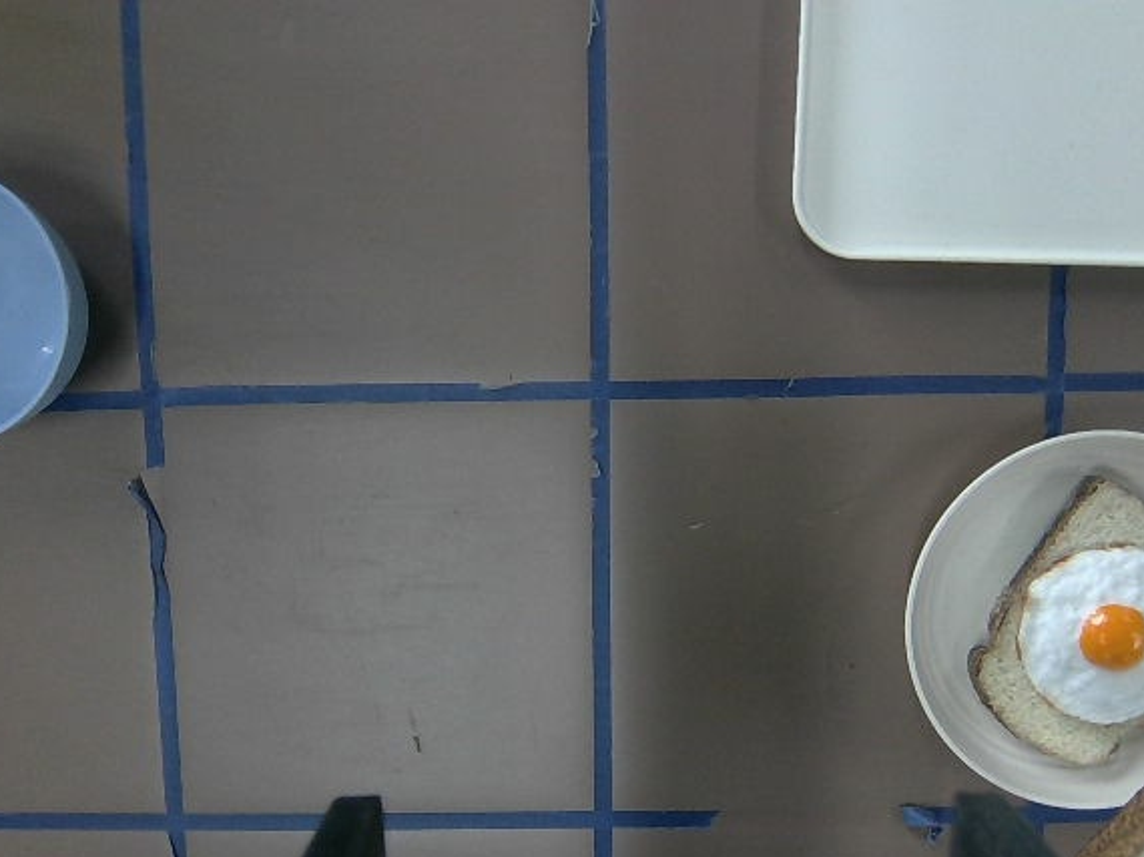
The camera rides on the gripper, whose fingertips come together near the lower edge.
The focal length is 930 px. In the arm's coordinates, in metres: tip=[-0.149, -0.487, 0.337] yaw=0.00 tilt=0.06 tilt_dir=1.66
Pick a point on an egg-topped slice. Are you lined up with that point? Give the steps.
Egg-topped slice: pixel (1106, 627)
Going straight down, the gripper lands at: (619, 555)
Offset right in the image ≈ 0.245 m
Offset up in the image ≈ -0.037 m
Image right, in the arm's axes = (cos(yaw), sin(yaw)) = (cos(0.00), sin(0.00)) = (1.000, 0.000)
Image up, in the arm's axes = (-sin(yaw), cos(yaw)) = (0.000, 1.000)
Move = offset right × image right + offset up × image up = 0.245 × (1.000, 0.000) + (-0.037) × (0.000, 1.000) = (0.245, -0.037) m
Goal = tip + move = (-0.149, -0.487) + (0.245, -0.037) = (0.096, -0.524) m
Distance to move = √(0.245² + (-0.037)²) = 0.248 m
Lined up (within 0.02 m)? 0.248 ≥ 0.02, so no
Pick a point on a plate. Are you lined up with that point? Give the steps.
Plate: pixel (980, 540)
Going straight down, the gripper lands at: (619, 555)
Offset right in the image ≈ 0.191 m
Offset up in the image ≈ 0.005 m
Image right, in the arm's axes = (cos(yaw), sin(yaw)) = (cos(0.00), sin(0.00)) = (1.000, 0.000)
Image up, in the arm's axes = (-sin(yaw), cos(yaw)) = (0.000, 1.000)
Move = offset right × image right + offset up × image up = 0.191 × (1.000, 0.000) + 0.005 × (0.000, 1.000) = (0.191, 0.005) m
Goal = tip + move = (-0.149, -0.487) + (0.191, 0.005) = (0.042, -0.482) m
Distance to move = √(0.191² + 0.005²) = 0.191 m
Lined up (within 0.02 m)? 0.191 ≥ 0.02, so no
